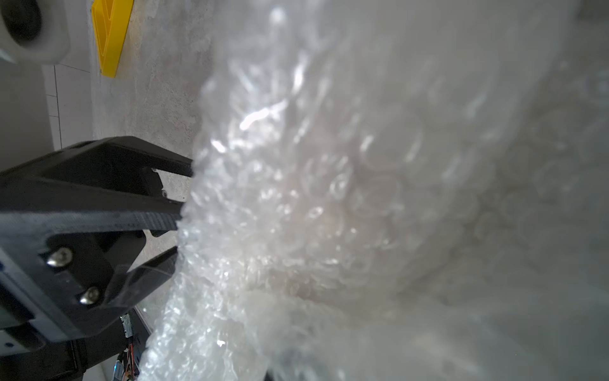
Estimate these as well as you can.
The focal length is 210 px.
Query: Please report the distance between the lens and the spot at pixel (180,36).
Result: 21.2 centimetres from the camera.
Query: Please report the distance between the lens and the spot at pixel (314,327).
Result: 8.4 centimetres from the camera.
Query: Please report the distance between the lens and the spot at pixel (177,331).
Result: 10.0 centimetres from the camera.
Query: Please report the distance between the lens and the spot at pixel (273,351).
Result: 7.5 centimetres from the camera.
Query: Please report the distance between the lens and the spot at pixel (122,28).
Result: 29.2 centimetres from the camera.
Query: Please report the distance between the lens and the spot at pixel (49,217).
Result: 8.0 centimetres from the camera.
